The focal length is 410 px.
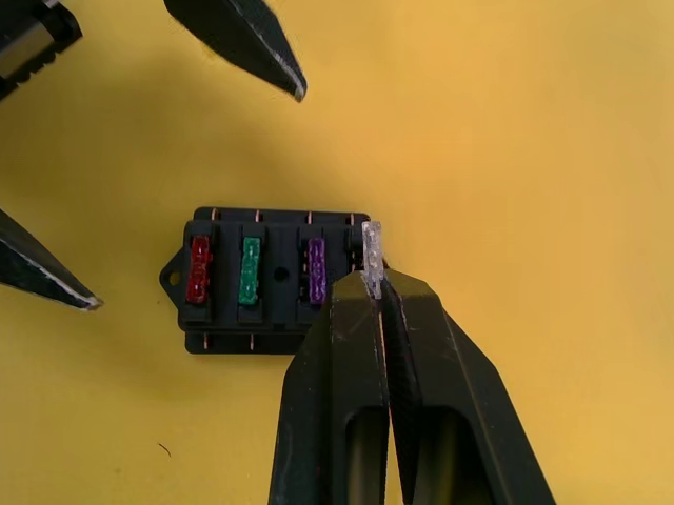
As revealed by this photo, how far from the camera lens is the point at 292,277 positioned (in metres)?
0.140

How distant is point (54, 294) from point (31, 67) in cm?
8.8

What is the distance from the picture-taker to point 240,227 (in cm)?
14.3

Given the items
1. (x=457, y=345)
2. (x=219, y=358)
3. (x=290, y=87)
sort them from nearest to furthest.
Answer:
(x=457, y=345), (x=290, y=87), (x=219, y=358)

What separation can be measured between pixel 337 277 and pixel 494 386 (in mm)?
83

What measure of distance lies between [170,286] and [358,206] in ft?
0.250

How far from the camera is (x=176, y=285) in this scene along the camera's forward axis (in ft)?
0.484

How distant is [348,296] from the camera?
0.081 meters

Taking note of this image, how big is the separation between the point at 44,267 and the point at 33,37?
83 mm

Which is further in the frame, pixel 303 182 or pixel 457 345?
pixel 303 182

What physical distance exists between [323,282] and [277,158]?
0.182ft

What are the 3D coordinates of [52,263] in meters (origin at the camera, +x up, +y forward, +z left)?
(-0.004, 0.101, 0.071)

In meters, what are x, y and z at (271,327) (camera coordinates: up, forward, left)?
(-0.027, 0.136, 0.022)

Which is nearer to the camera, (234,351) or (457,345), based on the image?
(457,345)

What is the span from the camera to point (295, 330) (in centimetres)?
13.9

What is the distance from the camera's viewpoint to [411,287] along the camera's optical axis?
0.274ft

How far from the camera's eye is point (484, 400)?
61 mm

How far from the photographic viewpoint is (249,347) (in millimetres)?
144

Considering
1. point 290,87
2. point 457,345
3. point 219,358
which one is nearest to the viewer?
point 457,345

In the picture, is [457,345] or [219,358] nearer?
[457,345]

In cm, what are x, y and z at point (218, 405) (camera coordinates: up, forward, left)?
(-5.6, 14.4, 4.2)

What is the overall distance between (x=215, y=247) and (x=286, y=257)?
2.4 cm

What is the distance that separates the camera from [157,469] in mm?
137
